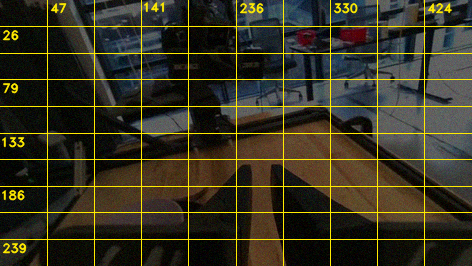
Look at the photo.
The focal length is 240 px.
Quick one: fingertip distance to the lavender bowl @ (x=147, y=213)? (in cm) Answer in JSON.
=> {"result_cm": 36.5}
